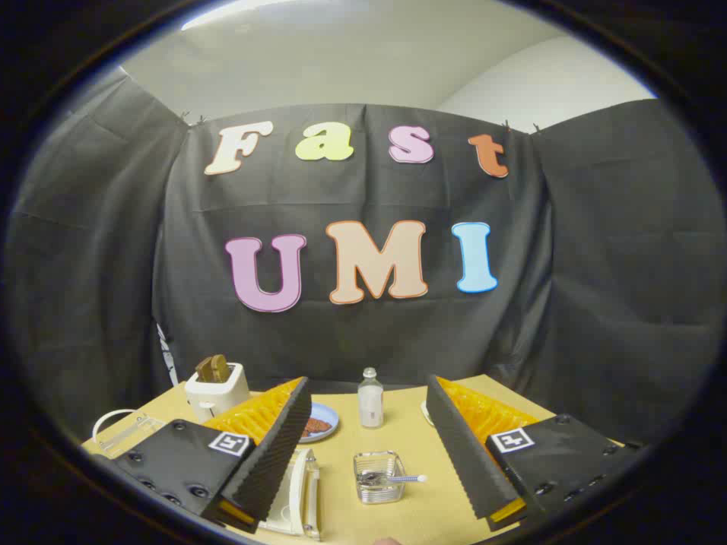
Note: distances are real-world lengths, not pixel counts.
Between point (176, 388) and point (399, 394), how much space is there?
825mm

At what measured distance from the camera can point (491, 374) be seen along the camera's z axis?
0.850 meters

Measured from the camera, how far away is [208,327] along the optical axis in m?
0.816

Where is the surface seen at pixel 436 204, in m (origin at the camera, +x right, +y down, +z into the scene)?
(0.282, -0.308, 0.918)

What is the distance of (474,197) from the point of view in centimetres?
94.1

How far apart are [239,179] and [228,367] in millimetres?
798

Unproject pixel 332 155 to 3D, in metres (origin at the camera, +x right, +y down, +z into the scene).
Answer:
(-0.128, -0.545, 0.904)

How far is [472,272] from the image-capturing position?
88.8cm

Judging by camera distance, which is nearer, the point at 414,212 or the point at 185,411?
the point at 185,411

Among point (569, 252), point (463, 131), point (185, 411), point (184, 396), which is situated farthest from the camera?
point (463, 131)

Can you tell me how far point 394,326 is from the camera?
85.6 centimetres

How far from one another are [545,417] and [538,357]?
0.548 metres

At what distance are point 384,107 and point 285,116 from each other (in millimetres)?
469

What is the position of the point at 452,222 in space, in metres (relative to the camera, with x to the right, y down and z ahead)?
(0.348, -0.229, 0.918)

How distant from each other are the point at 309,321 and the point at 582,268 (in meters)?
1.110

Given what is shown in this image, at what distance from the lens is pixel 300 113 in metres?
0.912

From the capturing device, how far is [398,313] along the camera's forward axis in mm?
861

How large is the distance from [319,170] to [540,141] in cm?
118.7

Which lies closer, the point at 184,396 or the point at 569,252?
the point at 184,396

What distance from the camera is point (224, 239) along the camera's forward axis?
33.15 inches

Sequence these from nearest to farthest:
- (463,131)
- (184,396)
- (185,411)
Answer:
1. (185,411)
2. (184,396)
3. (463,131)

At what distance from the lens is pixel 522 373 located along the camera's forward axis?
0.846 meters
